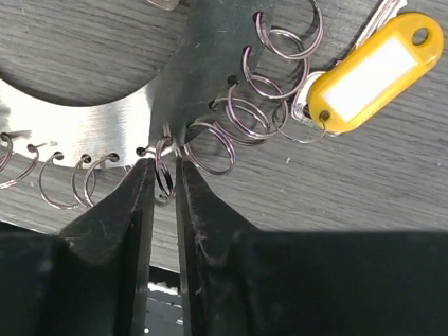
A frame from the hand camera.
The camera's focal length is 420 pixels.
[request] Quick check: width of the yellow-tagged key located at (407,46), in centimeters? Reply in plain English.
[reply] To fit around the yellow-tagged key located at (407,46), the fingers should spread 2.1 centimeters.
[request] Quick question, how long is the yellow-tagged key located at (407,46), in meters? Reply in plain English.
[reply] Measured end to end, the yellow-tagged key located at (407,46) is approximately 0.049 meters.
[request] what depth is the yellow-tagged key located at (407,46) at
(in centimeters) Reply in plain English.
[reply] Relative to the camera, the yellow-tagged key located at (407,46) sits at a depth of 13.2 centimeters.
